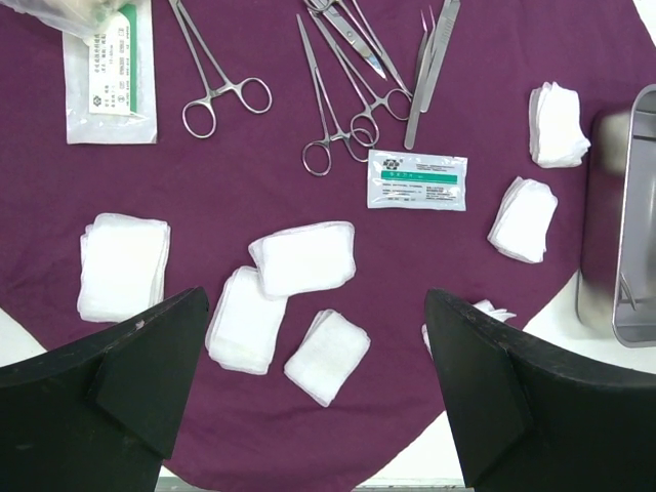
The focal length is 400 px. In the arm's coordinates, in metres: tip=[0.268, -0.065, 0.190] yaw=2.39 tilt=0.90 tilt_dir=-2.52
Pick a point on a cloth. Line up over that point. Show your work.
Cloth: pixel (242, 333)
Going straight down, the gripper lands at: (270, 270)
Offset right in the image ~ -0.021 m
Offset up in the image ~ -0.049 m
Image right, in the arm's axes = (cos(yaw), sin(yaw)) = (cos(2.39), sin(2.39)) = (-0.731, 0.683)
Image up, in the arm's axes = (-sin(yaw), cos(yaw)) = (-0.683, -0.731)
Move = offset right * image right + offset up * image up = -0.021 * (-0.731, 0.683) + (-0.049) * (-0.683, -0.731) = (0.049, 0.021) m
Target = tip + move = (0.268, -0.065) + (0.049, 0.021) = (0.317, -0.044) m
Length of the move = sqrt(0.049**2 + 0.021**2) = 0.053 m
Already lined up (within 0.02 m)? 0.053 >= 0.02, so no
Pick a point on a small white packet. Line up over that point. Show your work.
Small white packet: pixel (110, 66)
Going straight down, the gripper lands at: (270, 270)
Offset right in the image ~ -0.112 m
Offset up in the image ~ 0.147 m
Image right, in the arm's axes = (cos(yaw), sin(yaw)) = (cos(2.39), sin(2.39)) = (-0.731, 0.683)
Image up, in the arm's axes = (-sin(yaw), cos(yaw)) = (-0.683, -0.731)
Move = offset right * image right + offset up * image up = -0.112 * (-0.731, 0.683) + 0.147 * (-0.683, -0.731) = (-0.019, -0.184) m
Target = tip + move = (0.268, -0.065) + (-0.019, -0.184) = (0.249, -0.249) m
Length of the move = sqrt((-0.019)**2 + (-0.184)**2) = 0.185 m
Already lined up (within 0.02 m)? 0.185 >= 0.02, so no
